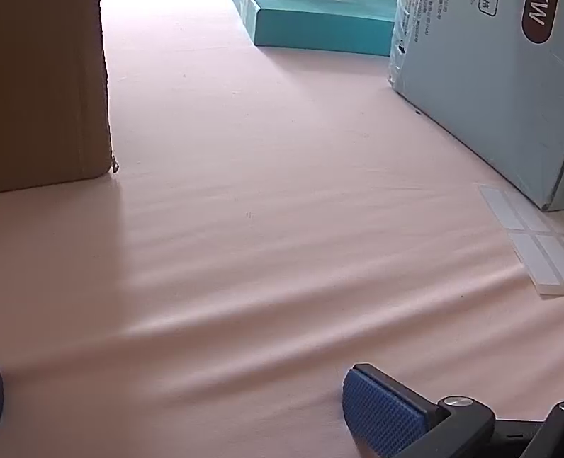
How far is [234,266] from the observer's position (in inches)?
7.58

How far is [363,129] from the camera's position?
308 mm

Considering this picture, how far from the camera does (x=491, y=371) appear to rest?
0.549ft

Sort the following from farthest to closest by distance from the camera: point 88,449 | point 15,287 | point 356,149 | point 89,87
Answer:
point 356,149 → point 89,87 → point 15,287 → point 88,449

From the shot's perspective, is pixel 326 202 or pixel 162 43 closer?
pixel 326 202

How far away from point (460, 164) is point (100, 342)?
0.220 m

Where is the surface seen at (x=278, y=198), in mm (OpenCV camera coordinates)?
(-2, -13, 233)

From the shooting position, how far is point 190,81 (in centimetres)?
33.7

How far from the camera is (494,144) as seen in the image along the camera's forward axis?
288 millimetres

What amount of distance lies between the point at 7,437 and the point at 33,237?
0.298 feet

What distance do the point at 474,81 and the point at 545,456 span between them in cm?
26.2

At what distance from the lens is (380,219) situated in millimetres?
230

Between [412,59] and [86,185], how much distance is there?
23.5 cm

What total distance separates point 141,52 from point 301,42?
0.141 meters

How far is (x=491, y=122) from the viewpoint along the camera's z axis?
0.287 m

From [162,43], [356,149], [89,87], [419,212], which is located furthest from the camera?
[162,43]

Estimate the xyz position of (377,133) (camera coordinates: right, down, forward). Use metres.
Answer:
(0.057, -0.056, 0.306)

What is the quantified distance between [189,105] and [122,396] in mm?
204

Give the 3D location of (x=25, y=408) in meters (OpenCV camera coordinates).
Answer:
(-0.070, 0.051, 0.129)

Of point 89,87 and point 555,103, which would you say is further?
point 555,103

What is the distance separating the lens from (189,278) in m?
0.183

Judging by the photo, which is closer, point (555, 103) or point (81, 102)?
point (81, 102)

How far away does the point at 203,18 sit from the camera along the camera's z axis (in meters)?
0.483
